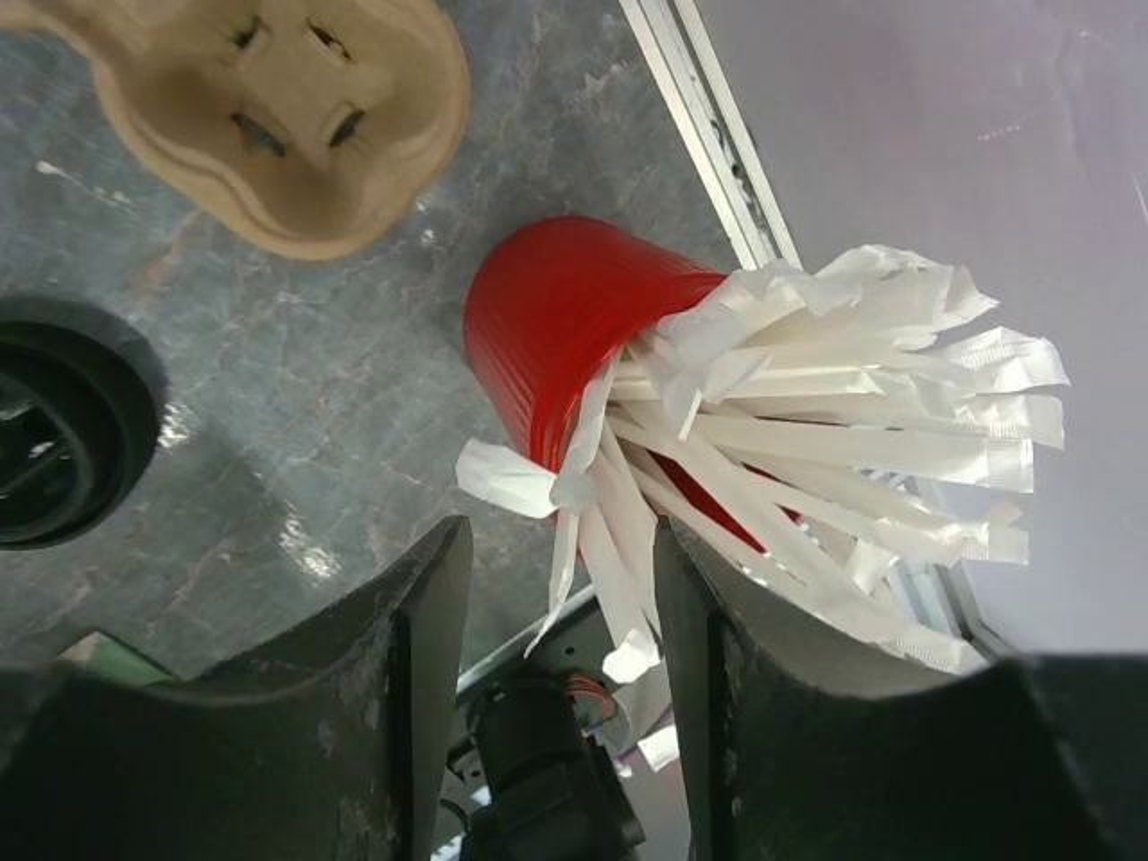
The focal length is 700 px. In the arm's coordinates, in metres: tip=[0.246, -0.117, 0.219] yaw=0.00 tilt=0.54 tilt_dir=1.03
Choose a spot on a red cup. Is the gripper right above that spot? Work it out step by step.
Red cup: at (567, 287)
Going straight down, the gripper lands at: (528, 471)
Gap right in the picture ≈ 0.036 m
Gap up in the picture ≈ 0.026 m
Picture right, in the arm's axes = (cos(yaw), sin(yaw)) = (cos(0.00), sin(0.00)) = (1.000, 0.000)
Picture up, in the arm's axes = (-sin(yaw), cos(yaw)) = (0.000, 1.000)
Move = gap right · picture right + gap up · picture up = 0.036 · (1.000, 0.000) + 0.026 · (0.000, 1.000) = (0.036, 0.026) m
New position = tip + move = (0.246, -0.117) + (0.036, 0.026) = (0.282, -0.091) m
Distance to move = √(0.036² + 0.026²) = 0.044 m
Lined up (within 0.02 m)? 0.044 ≥ 0.02, so no
